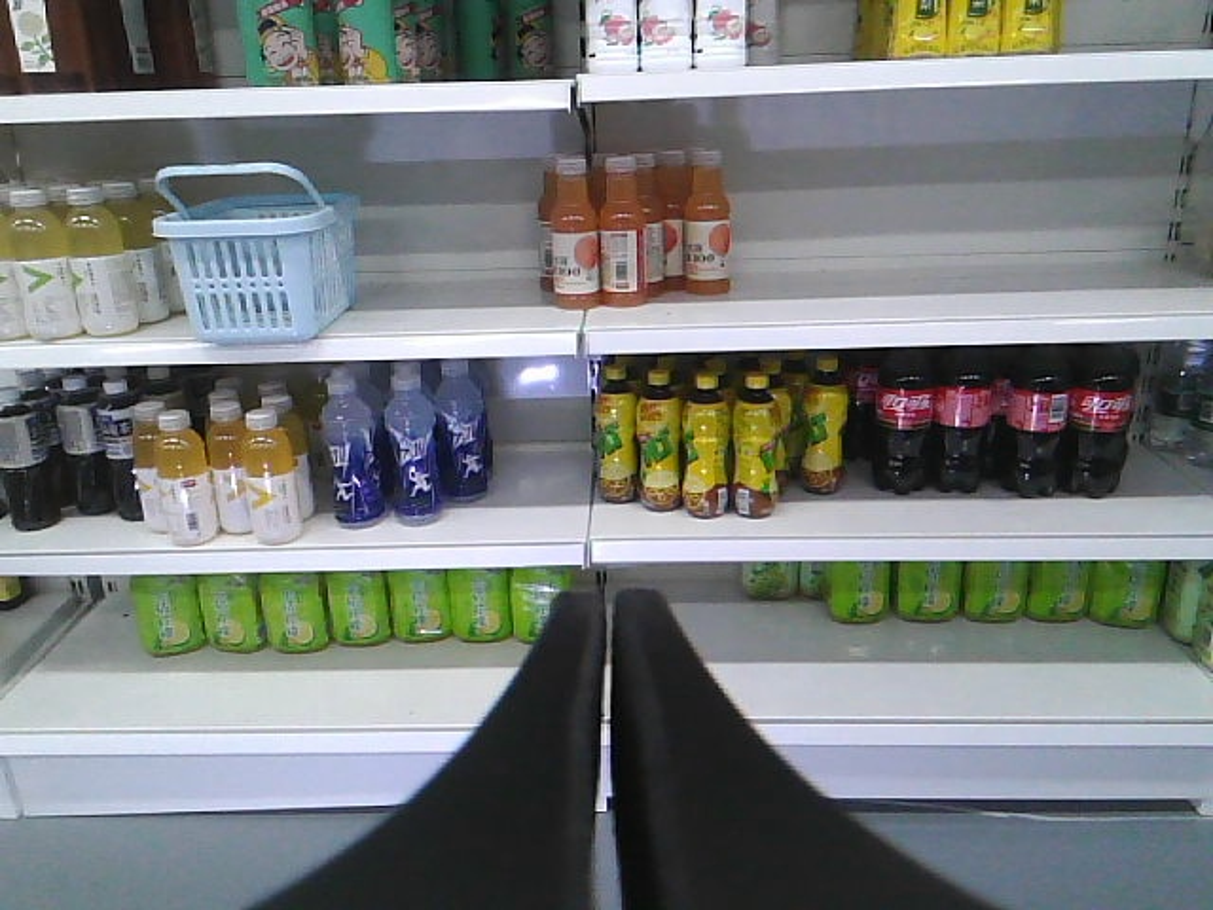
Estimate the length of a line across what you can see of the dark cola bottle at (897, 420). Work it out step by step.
Physical size ~ 7.6 cm
Endpoints: (876, 419), (931, 423)
Size in pixels = sqrt((931 - 876)**2 + (423 - 419)**2) = 55 px
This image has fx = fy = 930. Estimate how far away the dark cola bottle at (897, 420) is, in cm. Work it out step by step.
Distance from the camera = focal length * physical size / size in pixels = 930 * 7.6 / 55 = 128.5 cm
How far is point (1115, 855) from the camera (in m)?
1.25
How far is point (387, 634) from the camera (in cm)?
152.7
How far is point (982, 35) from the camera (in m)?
1.16
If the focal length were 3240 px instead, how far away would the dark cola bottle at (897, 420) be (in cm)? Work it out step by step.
Distance from the camera = focal length * physical size / size in pixels = 3240 * 7.6 / 55 = 447.7 cm
